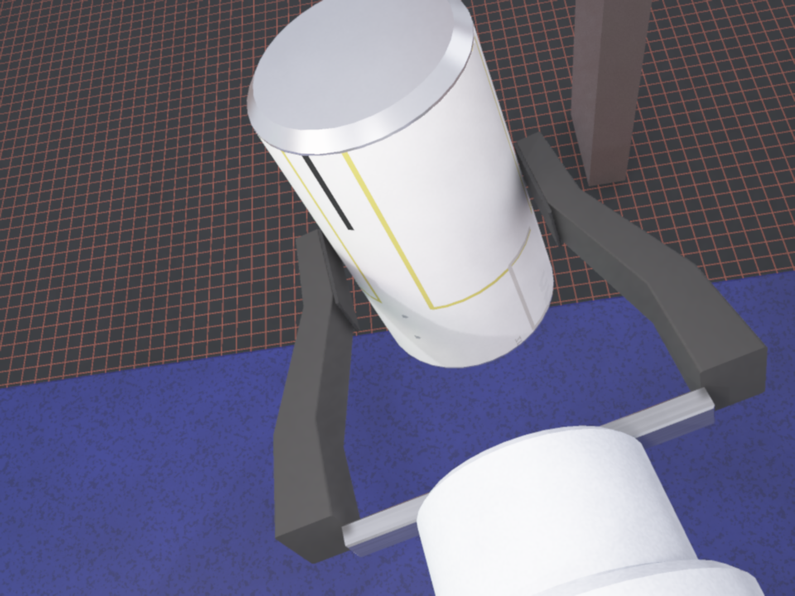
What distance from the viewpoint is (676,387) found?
452mm

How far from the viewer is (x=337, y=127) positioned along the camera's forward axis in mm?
195

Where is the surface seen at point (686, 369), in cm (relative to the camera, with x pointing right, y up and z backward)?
(7.1, -1.8, -19.4)

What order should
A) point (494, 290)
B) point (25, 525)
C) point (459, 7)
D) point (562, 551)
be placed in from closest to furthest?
point (562, 551), point (459, 7), point (494, 290), point (25, 525)

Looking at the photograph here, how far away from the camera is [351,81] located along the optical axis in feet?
0.67

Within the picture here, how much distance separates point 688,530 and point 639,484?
28.3 cm

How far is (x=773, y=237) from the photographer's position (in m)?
1.36

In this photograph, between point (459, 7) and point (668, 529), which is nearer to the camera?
point (668, 529)

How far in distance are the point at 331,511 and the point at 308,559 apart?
0.080ft

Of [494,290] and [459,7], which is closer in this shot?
[459,7]

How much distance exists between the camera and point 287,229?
5.060ft

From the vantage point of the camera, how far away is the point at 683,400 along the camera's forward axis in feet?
0.61

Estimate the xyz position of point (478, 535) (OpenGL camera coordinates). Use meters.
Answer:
(0.017, -0.049, -0.162)

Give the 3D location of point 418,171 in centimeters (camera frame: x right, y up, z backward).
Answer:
(0.5, 3.3, -20.5)

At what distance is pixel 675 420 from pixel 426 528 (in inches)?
2.48

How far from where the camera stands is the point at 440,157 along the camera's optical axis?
20.5cm

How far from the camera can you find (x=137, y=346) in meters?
1.47

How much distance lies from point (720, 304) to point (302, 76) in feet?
0.40

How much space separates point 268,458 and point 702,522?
9.72 inches

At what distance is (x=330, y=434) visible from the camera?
21.8cm

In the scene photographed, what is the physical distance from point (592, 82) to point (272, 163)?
68.1 centimetres

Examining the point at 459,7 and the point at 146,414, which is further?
the point at 146,414

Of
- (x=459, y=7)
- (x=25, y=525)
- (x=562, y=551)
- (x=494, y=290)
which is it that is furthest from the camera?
(x=25, y=525)
